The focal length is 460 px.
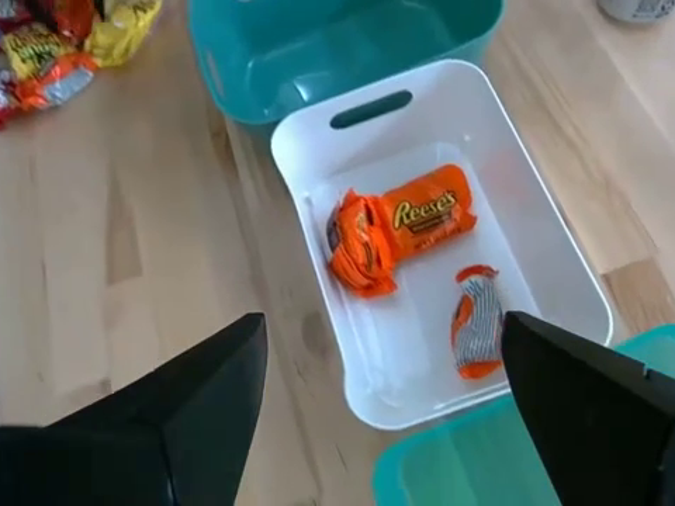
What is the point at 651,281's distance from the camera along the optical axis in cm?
29.7

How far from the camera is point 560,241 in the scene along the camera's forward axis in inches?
9.67

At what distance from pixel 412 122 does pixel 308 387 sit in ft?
0.651

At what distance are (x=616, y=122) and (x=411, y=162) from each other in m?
0.157

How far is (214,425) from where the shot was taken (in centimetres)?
7.5

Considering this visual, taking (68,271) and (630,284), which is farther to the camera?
(68,271)

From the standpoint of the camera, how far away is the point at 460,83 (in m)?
0.288

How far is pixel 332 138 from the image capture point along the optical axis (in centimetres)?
31.4

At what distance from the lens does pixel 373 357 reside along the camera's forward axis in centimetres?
30.7

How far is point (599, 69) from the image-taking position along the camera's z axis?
35.3 centimetres

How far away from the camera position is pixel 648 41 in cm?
35.3

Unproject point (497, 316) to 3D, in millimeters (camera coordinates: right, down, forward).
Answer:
(98, 39, 276)

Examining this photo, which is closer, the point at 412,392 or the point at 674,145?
the point at 412,392

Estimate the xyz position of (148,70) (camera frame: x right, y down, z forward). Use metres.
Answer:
(-0.176, -0.170, 0.427)

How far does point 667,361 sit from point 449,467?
0.137 m

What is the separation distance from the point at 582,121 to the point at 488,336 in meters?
0.191

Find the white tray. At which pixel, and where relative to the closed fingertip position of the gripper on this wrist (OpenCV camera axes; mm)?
(543,267), offset (113, -10, 166)

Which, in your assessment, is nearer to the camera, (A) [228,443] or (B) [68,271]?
(A) [228,443]
